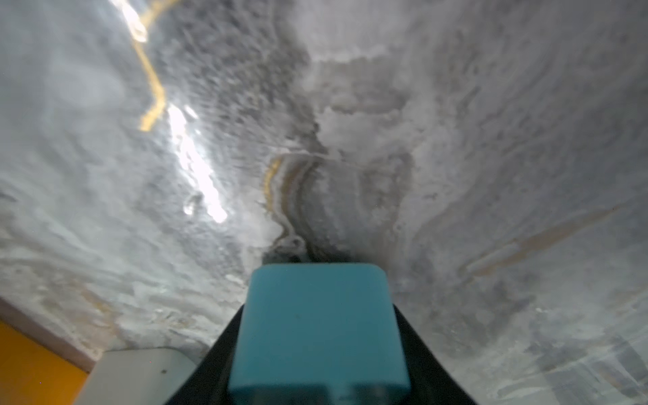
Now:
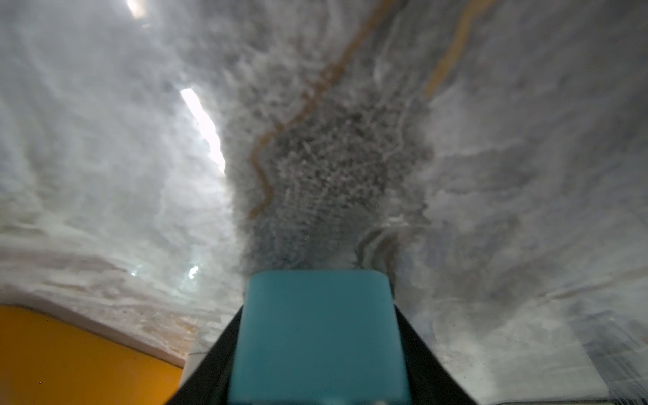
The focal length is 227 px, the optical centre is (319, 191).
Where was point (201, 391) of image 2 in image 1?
on the gripper
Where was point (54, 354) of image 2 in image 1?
out of view
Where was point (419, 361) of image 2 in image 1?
on the gripper
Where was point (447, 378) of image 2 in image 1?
on the gripper
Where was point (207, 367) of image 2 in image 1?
on the gripper
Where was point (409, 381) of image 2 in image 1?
on the gripper
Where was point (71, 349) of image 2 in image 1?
out of view
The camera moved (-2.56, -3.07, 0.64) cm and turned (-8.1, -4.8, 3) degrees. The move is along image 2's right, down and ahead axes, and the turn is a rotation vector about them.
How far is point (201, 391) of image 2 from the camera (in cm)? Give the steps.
Same point in image 1: it moves with the camera, so can't triangulate
Depth by eye ≈ 6.1 cm
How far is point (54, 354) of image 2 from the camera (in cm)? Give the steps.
Same point in image 1: out of view, so can't triangulate
Depth by eye ≈ 9.9 cm
